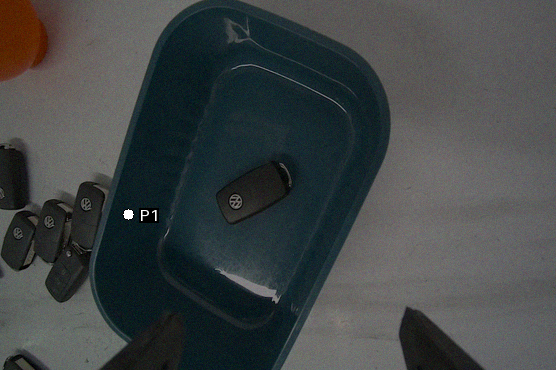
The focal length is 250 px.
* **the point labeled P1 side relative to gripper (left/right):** left
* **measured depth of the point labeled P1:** 20.6 cm
